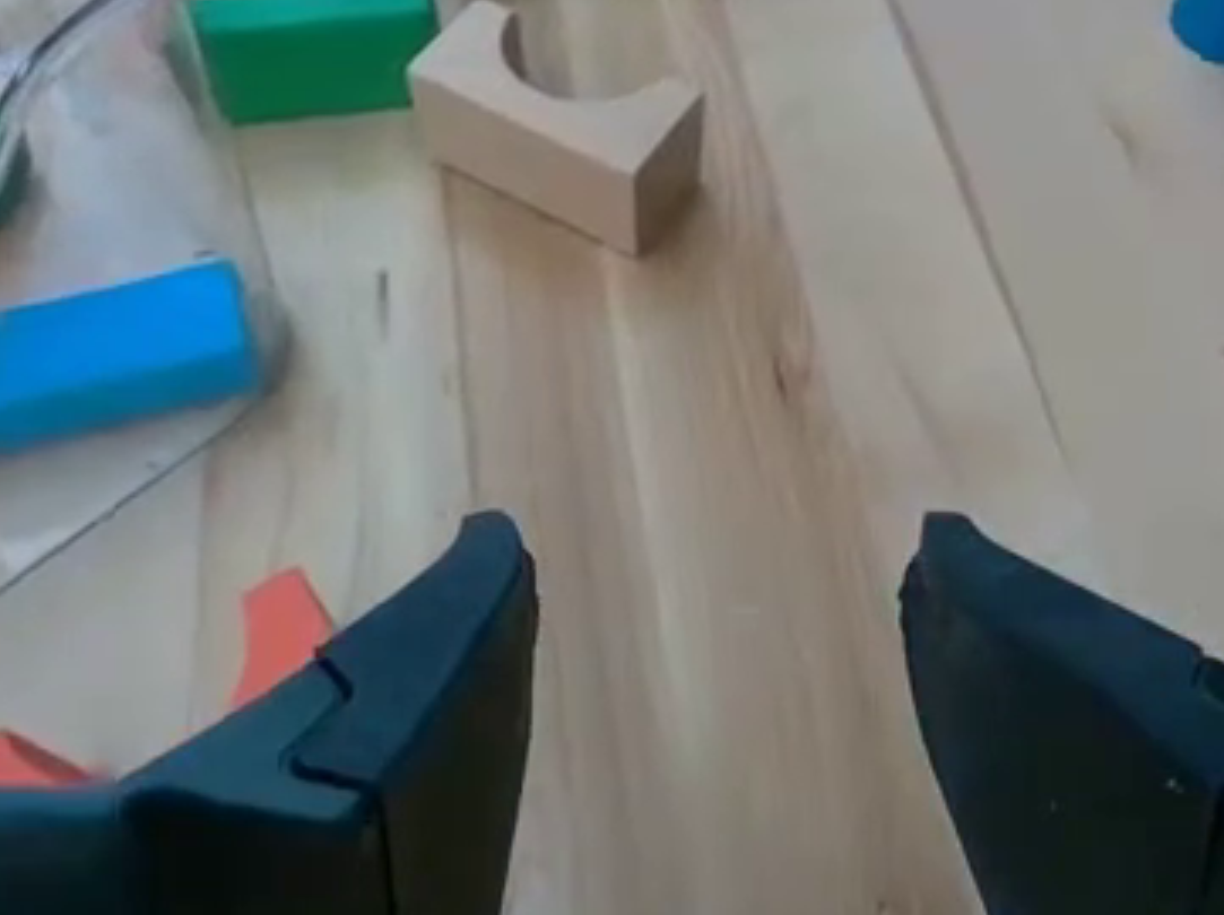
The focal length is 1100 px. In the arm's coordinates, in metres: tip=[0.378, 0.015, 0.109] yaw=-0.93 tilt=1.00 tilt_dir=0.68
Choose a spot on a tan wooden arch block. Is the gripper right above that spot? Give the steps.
Tan wooden arch block: at (591, 157)
Spot straight below the gripper: (710, 838)
Gap right in the image ≈ -0.019 m
Gap up in the image ≈ 0.127 m
Image right, in the arm's axes = (cos(yaw), sin(yaw)) = (cos(-0.93), sin(-0.93)) = (0.598, -0.802)
Image up, in the arm's axes = (-sin(yaw), cos(yaw)) = (0.802, 0.598)
Move = gap right × image right + gap up × image up = -0.019 × (0.598, -0.802) + 0.127 × (0.802, 0.598) = (0.090, 0.091) m
Target = tip + move = (0.378, 0.015) + (0.090, 0.091) = (0.468, 0.106) m
Length of the move = √(0.090² + 0.091²) = 0.128 m
Lined up (within 0.02 m)? 0.128 ≥ 0.02, so no
